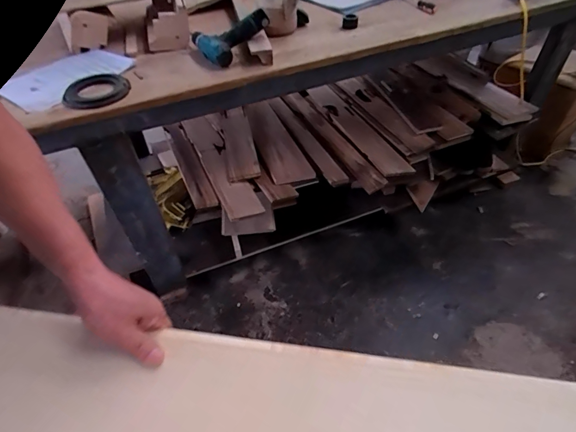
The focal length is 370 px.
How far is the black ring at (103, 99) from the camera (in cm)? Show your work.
Edge pixels: (62, 99), (130, 83)
Physical size ≈ 16.3 cm
Size in the image = sqrt((130 - 62)^2 + (99 - 83)^2) = 70 px
Depth = focal length * physical size / size in the image = 370 * 16.3 / 70 = 86.2 cm
